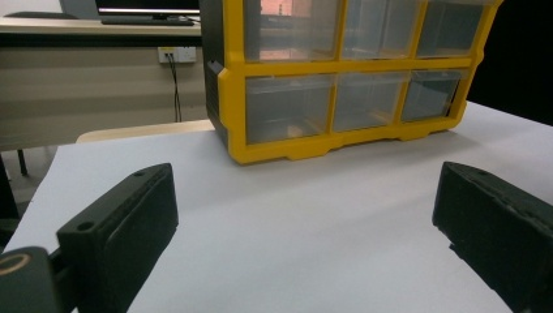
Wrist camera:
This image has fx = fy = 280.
Please tell me the depth of the point at <166, 224> as seen from the camera. Answer: Approximately 8.6 centimetres.
Is the yellow organizer at <346, 98> out past 17 centimetres from the camera? Answer: Yes.
Estimate the camera's range to the point at <333, 188>. Answer: Approximately 31.7 centimetres.
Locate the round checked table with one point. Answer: I don't see any round checked table in this image.
